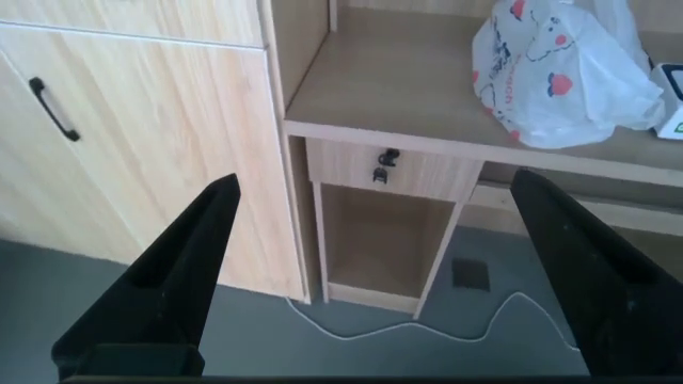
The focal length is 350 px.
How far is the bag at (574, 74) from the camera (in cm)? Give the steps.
Real size ≈ 22.3 cm
Opposite edges: (473, 74), (650, 74)
Size in the image = 650 - 473 = 177 px
Distance from the camera = focal length × real size / size in the image = 350 × 22.3 / 177 = 44.1 cm
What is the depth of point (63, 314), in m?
0.931
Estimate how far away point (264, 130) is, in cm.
54.0
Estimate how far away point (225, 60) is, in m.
0.466
